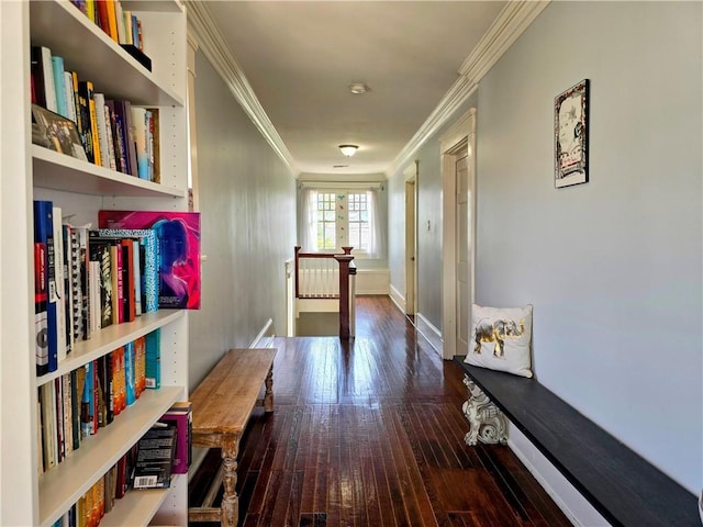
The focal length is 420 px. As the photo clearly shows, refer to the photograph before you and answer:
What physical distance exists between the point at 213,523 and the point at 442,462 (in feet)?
3.97

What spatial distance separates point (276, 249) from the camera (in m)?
5.52

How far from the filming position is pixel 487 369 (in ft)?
7.77

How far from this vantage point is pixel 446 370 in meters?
3.94

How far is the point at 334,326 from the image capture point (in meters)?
7.50

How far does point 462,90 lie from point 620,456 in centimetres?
280

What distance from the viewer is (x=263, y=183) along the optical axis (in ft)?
14.8

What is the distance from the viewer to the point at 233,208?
10.2ft

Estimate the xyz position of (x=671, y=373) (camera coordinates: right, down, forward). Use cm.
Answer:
(97, 33, 129)

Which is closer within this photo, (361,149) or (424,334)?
(424,334)

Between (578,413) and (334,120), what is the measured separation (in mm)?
3652

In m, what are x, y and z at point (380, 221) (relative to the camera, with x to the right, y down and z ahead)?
(0.61, -0.89, 8.98)

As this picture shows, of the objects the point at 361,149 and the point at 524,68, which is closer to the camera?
the point at 524,68

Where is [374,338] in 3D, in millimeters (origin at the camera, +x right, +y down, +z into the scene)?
(276, 923, 5211)

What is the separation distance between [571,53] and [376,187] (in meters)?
7.14

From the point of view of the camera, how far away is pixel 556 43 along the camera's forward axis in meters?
1.96

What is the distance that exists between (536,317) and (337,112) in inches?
114

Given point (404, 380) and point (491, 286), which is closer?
point (491, 286)

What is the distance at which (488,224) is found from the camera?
2.93 meters

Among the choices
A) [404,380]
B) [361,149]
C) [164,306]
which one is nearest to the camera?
[164,306]

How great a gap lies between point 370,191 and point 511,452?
700 cm

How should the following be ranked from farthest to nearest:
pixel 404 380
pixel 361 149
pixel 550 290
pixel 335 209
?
pixel 335 209 → pixel 361 149 → pixel 404 380 → pixel 550 290

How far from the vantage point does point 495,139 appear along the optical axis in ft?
9.09
